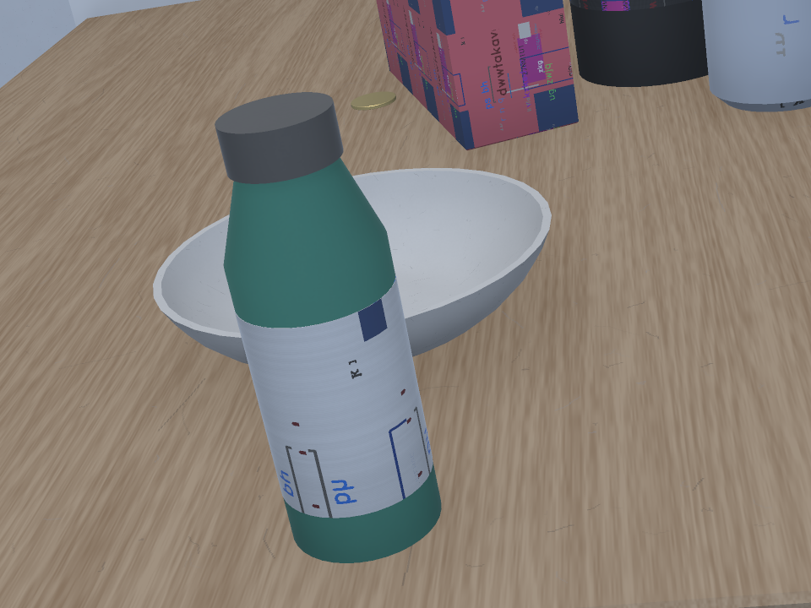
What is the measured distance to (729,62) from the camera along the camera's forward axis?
2.065ft

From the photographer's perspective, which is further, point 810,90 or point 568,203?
point 810,90

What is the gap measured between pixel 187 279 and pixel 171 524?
0.128m

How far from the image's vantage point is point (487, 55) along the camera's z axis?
25.36 inches

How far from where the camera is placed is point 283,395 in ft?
1.160

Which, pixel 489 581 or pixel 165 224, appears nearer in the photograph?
pixel 489 581

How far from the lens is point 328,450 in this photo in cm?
35.7

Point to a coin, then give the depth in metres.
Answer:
[373, 100], 0.758 metres

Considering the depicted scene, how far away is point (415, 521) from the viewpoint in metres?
0.374

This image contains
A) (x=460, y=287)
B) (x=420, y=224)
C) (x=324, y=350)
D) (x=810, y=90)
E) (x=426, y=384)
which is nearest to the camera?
(x=324, y=350)

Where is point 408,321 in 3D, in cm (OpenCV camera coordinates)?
(0.1, 0.5, 42.9)

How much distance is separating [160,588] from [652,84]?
420mm

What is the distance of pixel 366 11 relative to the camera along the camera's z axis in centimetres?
96.7

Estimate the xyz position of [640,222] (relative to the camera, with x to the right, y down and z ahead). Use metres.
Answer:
(0.093, -0.032, 0.545)

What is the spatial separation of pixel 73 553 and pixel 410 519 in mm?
104

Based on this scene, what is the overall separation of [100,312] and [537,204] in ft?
0.623

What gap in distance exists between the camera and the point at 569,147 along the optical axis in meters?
0.639

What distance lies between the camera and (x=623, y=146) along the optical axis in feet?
2.058
